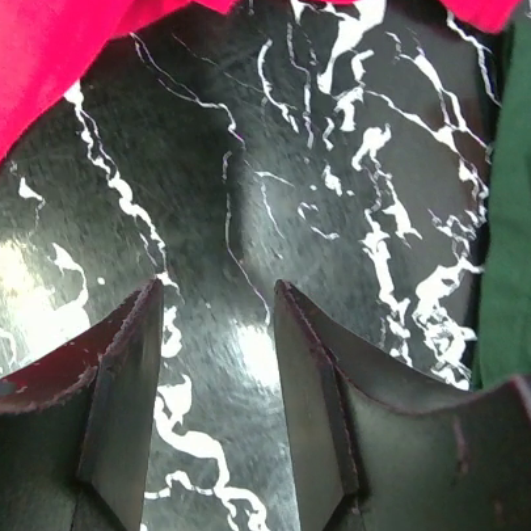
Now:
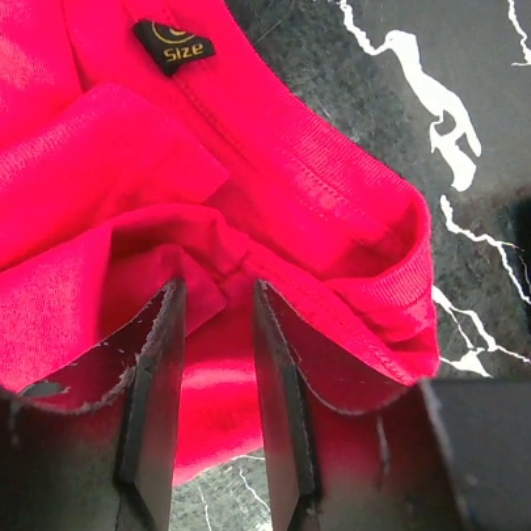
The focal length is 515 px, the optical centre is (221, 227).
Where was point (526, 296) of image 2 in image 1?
[491, 93]
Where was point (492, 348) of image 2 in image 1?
[462, 128]
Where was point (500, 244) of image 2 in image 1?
[480, 47]
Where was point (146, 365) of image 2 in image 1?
on the gripper
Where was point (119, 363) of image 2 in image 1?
on the gripper
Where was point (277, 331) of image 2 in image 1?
on the gripper
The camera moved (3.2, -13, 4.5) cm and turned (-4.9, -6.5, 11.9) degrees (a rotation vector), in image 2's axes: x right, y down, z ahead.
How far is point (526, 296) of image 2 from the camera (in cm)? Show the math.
Match in image 1: (491, 93)
Lens distortion: small
Without the rotation = (491, 93) rotated by (4.9, 6.5, -11.9) degrees = (538, -31)
Shift in y = -31 - 296 = -327 px
Pixels from centre = -31 - 227 = -258 px
Depth = (focal length * move down - pixels from centre * move ahead) / shift = (515 * (-13) - (-258) * 4.5) / (-327) = (-6695 - (-1161)) / (-327) = -5534 / (-327) = 16.9 cm
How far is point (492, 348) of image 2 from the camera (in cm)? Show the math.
Match in image 1: (462, 128)
Lens distortion: small
Without the rotation = (462, 128) rotated by (4.9, 6.5, -11.9) degrees = (511, 15)
Shift in y = 15 - 348 = -333 px
Pixels from centre = 15 - 227 = -212 px
Depth = (focal length * move down - pixels from centre * move ahead) / shift = (515 * (-13) - (-212) * 4.5) / (-333) = (-6695 - (-954)) / (-333) = -5741 / (-333) = 17.2 cm
